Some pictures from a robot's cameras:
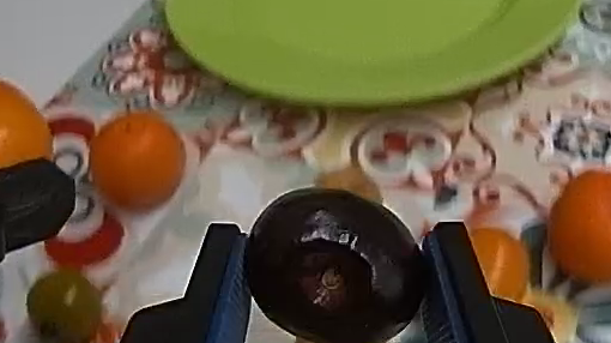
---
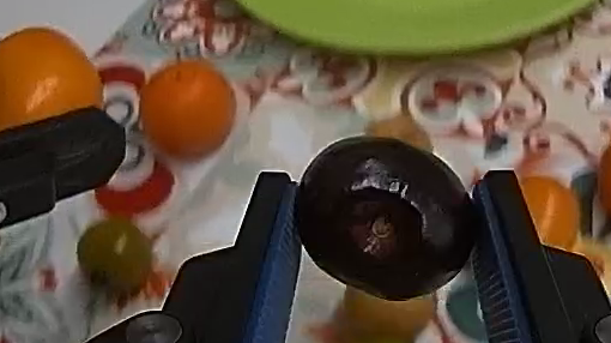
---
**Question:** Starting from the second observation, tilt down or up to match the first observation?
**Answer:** Up.

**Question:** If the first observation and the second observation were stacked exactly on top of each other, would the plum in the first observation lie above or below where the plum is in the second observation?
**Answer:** Below.

